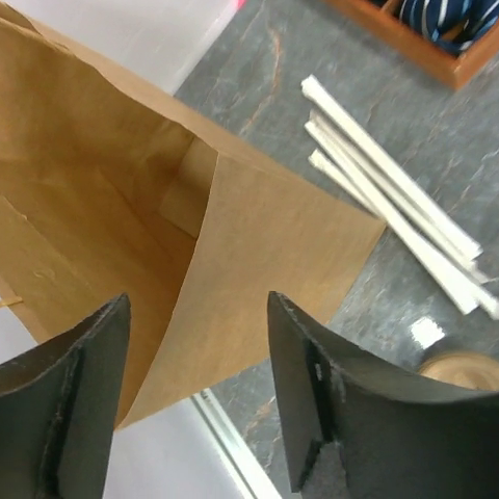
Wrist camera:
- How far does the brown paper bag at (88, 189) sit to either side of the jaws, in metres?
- Probably 0.109 metres to the left.
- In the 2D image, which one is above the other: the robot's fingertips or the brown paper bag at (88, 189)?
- The brown paper bag at (88, 189) appears above the robot's fingertips in the 2D image.
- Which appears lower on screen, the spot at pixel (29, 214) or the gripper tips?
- The gripper tips are lower in the picture.
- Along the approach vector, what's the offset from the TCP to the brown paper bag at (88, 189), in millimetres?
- 219 millimetres forward.
